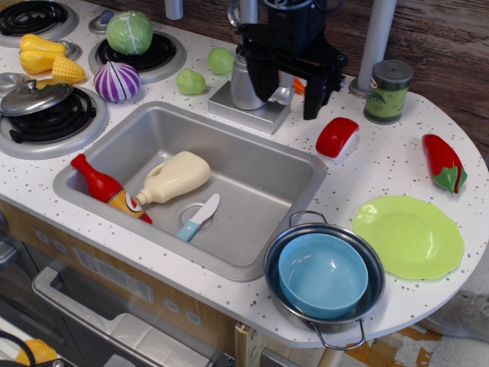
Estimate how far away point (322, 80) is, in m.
0.374
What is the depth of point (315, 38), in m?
0.383
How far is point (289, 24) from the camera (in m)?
0.353
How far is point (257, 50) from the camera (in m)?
0.403
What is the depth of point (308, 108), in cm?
40.6
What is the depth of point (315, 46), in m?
0.377
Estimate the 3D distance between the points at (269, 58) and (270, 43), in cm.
2.4
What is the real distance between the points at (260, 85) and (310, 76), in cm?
5.6
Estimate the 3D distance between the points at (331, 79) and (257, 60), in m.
0.067
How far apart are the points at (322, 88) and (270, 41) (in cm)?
5.8
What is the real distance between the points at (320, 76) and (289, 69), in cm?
3.3
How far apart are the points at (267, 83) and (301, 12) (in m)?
0.096
